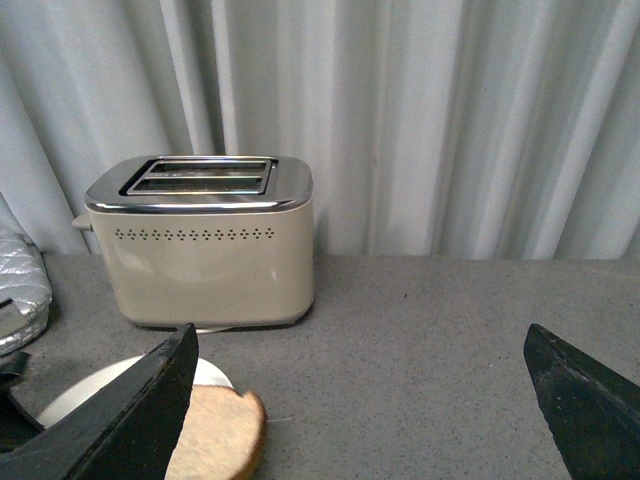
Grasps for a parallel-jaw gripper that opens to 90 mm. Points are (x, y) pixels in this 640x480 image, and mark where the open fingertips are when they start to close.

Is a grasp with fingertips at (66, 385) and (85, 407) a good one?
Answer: Yes

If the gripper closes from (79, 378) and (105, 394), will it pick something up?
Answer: Yes

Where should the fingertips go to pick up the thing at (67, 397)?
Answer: [[75, 380], [98, 398]]

